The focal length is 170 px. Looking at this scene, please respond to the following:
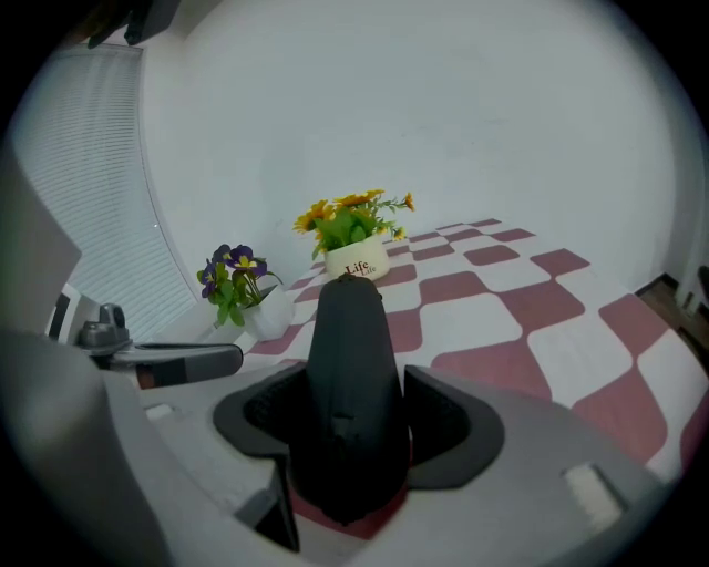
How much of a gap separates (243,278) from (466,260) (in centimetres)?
33.3

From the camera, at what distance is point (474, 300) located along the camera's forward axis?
6.52 inches

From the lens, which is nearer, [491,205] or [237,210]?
[491,205]

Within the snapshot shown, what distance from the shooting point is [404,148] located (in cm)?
41.4

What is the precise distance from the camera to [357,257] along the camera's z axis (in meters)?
0.281

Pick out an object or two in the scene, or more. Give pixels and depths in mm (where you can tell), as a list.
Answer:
- checked table (554, 343)
- pots (358, 263): 283 mm

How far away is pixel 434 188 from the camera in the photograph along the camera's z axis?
44.9 cm

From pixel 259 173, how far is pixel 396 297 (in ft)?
2.245

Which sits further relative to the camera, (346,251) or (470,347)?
(346,251)

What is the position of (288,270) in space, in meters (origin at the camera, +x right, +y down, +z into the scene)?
(-0.290, -0.053, 0.697)

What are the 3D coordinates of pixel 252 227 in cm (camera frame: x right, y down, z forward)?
(-44.8, -24.1, 64.0)

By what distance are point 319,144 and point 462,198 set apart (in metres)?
0.492

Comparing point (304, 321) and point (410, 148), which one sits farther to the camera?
point (410, 148)

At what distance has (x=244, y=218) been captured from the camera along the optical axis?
2.059 ft

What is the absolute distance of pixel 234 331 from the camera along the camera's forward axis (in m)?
0.578

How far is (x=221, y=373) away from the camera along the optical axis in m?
0.119

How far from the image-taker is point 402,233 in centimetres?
31.8

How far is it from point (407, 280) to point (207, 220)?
34.49 inches
